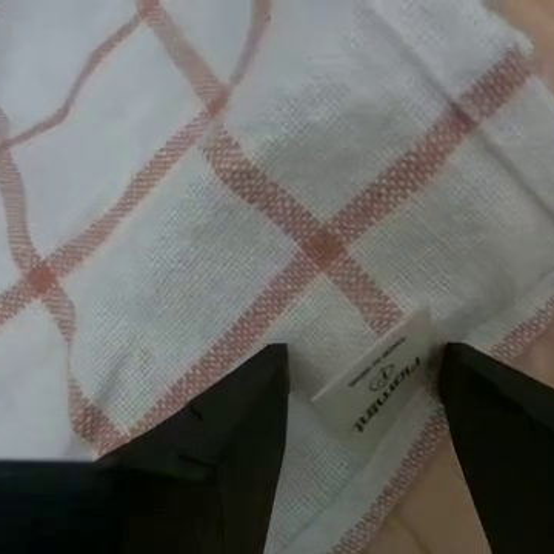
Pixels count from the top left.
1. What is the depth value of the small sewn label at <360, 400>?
10.6 centimeters.
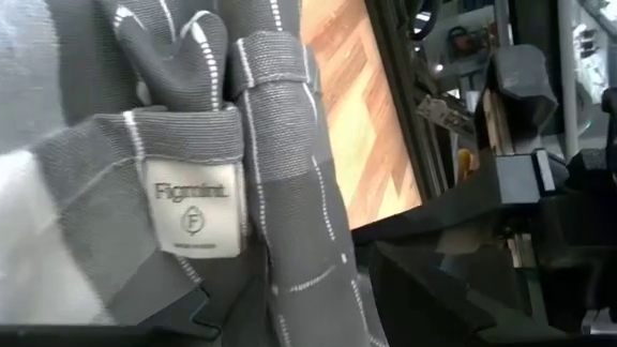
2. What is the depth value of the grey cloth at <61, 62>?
8.4 centimeters.
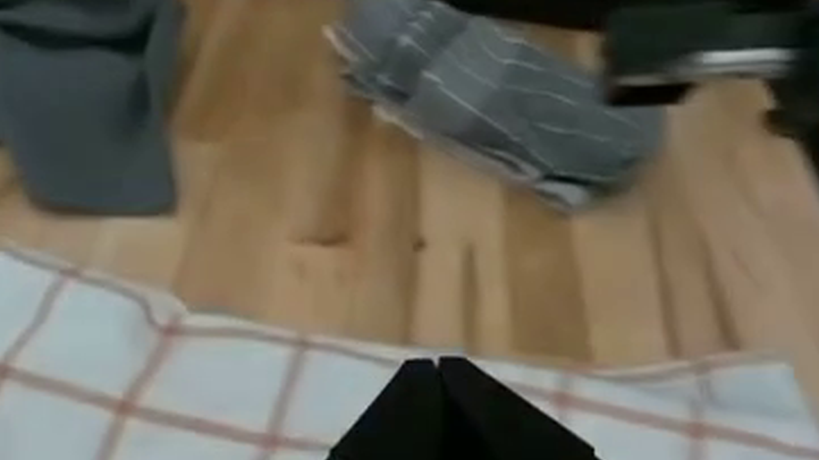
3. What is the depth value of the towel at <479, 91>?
46.2 centimeters.
